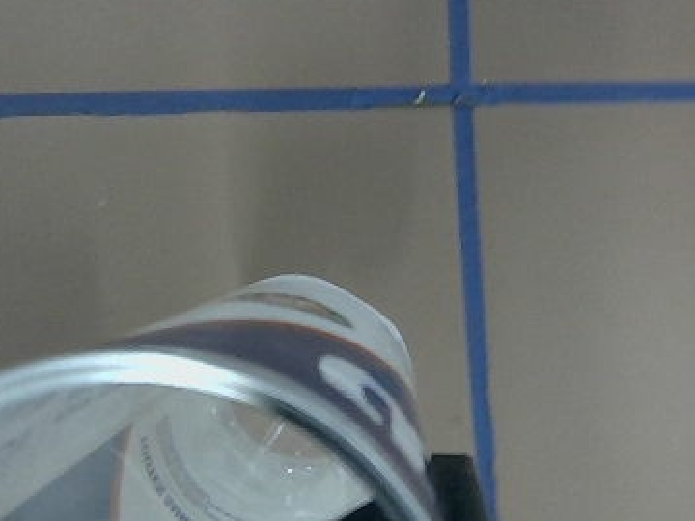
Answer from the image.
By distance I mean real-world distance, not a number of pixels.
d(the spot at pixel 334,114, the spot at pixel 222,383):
10.7 inches
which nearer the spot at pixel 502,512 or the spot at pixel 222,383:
the spot at pixel 222,383
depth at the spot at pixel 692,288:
16.9 inches
